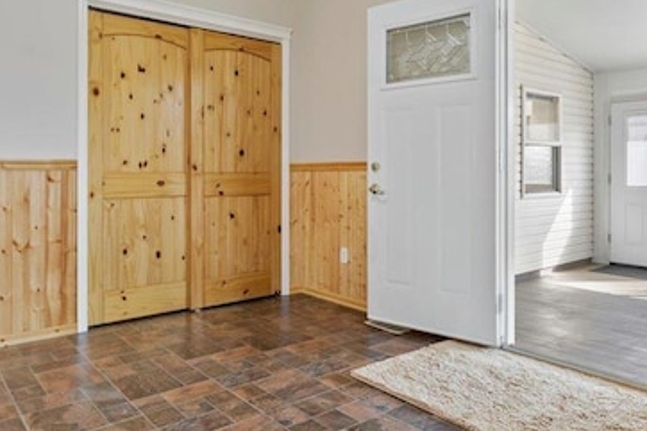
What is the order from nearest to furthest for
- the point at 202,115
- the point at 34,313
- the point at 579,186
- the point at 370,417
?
the point at 370,417, the point at 34,313, the point at 202,115, the point at 579,186

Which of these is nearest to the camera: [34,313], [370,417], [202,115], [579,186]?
[370,417]

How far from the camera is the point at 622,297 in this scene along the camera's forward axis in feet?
14.9

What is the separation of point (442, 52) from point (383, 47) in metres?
0.39

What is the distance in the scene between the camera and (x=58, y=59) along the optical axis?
2.94 meters

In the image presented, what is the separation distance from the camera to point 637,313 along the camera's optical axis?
4.02 metres

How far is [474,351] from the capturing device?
301 cm

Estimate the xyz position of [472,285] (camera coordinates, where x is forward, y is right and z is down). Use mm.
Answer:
(3090, 828, 382)

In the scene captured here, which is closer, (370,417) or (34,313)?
(370,417)

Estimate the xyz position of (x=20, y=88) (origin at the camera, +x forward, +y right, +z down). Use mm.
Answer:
(2809, -1785, -747)

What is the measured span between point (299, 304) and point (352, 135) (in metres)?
1.34

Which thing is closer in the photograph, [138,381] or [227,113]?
[138,381]

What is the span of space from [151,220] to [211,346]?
1.05 meters

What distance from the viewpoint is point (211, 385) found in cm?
247

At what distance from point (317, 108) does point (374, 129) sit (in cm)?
84

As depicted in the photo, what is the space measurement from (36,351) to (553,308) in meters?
3.57

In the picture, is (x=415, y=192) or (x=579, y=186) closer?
(x=415, y=192)

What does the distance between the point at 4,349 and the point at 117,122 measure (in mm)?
1524

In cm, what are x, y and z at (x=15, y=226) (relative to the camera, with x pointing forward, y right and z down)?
(286, -181, 6)

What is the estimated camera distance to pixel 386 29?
3.34 m

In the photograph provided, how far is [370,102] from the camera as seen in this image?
3.45 metres

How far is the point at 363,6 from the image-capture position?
148 inches

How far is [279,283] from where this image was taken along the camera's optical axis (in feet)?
14.1
